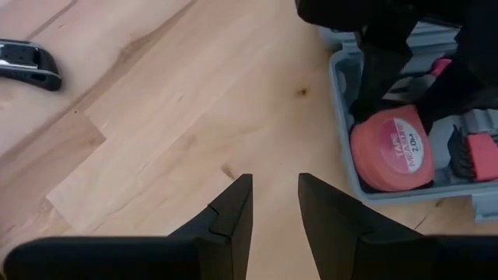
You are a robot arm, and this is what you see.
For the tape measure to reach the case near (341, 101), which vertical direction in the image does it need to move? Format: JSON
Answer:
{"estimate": "up"}
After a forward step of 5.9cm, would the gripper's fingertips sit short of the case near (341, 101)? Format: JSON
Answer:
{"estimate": true}
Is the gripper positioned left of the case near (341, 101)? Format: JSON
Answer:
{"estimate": true}
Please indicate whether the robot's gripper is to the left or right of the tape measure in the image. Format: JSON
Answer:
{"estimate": "left"}
